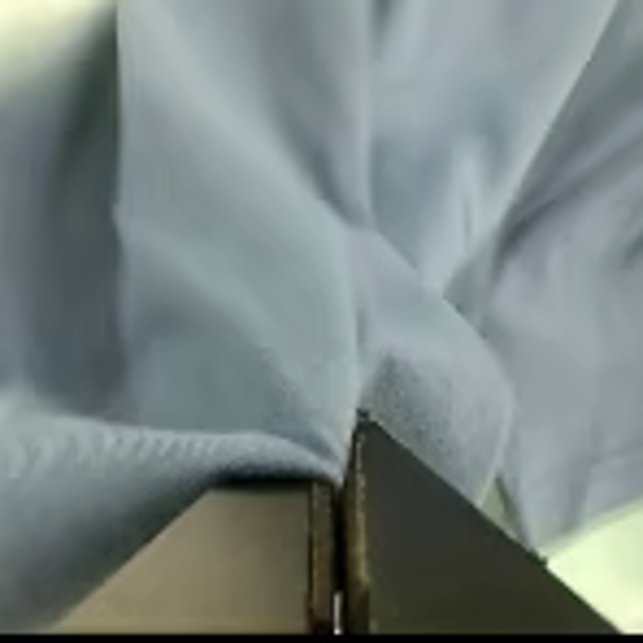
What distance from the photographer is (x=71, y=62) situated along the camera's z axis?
0.280 meters

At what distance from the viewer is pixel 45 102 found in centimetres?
27.6

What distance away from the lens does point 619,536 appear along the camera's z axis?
0.403 m

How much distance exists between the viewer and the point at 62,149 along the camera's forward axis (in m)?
0.279

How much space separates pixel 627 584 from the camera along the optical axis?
15.96 inches

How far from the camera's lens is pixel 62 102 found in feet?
0.914

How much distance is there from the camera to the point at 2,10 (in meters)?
0.270

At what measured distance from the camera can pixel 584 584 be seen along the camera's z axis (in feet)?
1.290
